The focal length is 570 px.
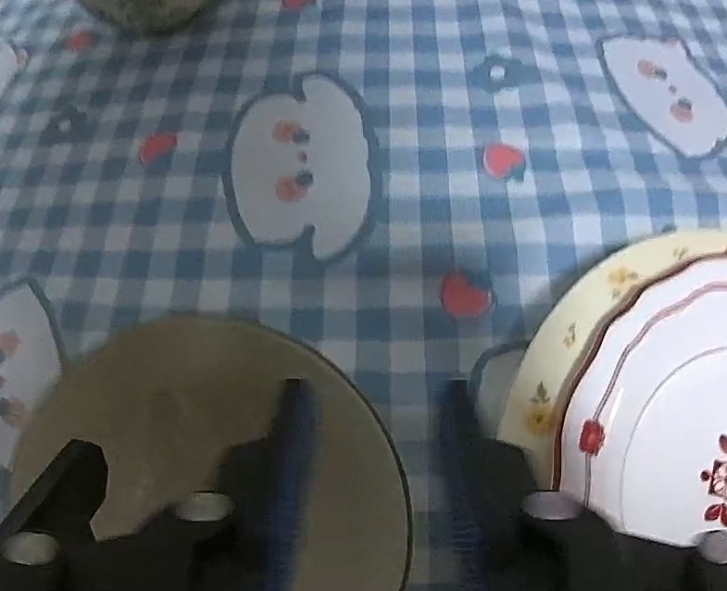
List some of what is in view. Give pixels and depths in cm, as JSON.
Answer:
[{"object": "cream plate", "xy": [600, 293], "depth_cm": 20.4}]

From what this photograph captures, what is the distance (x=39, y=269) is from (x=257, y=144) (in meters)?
0.14

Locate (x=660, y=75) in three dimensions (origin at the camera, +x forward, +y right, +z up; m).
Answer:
(0.302, 0.186, 0.134)

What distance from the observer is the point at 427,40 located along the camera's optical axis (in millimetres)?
320

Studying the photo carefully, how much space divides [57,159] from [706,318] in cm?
34.6

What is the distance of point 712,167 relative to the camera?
0.894ft

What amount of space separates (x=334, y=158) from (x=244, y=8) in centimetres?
14.9

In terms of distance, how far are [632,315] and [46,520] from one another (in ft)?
0.62

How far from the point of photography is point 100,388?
169 mm

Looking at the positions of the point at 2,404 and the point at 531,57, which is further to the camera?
the point at 531,57

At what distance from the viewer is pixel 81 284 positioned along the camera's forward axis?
0.870 feet

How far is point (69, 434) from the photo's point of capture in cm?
16.2

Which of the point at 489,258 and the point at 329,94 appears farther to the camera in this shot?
the point at 329,94

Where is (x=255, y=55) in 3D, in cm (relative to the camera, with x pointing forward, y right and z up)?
(32.3, -6.7, 14.6)

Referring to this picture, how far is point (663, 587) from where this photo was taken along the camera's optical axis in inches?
2.49

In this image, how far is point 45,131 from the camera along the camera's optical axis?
0.31 metres

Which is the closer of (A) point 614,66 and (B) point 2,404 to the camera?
(B) point 2,404

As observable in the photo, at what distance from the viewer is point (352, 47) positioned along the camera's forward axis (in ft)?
1.05
